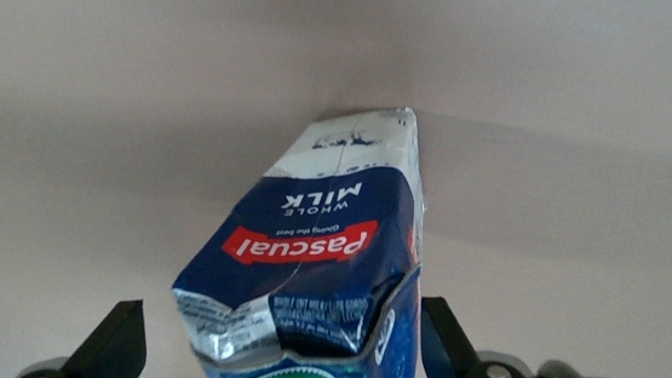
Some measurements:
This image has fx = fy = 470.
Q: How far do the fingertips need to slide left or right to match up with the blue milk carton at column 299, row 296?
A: 0.006 metres to the right
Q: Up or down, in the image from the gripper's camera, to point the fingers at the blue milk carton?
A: up
